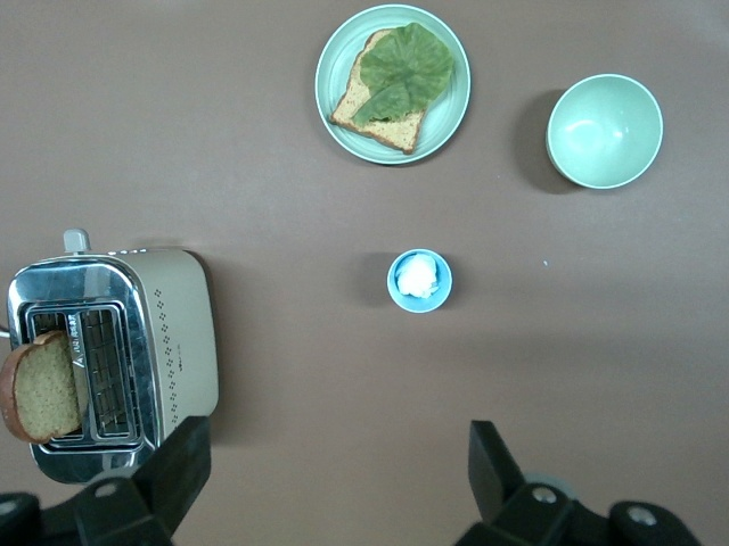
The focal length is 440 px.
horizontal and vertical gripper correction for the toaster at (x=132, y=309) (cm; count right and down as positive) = [-23.6, -0.3]
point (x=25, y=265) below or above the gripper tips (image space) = above
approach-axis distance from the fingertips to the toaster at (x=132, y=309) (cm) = 29.5
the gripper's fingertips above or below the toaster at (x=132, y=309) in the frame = below
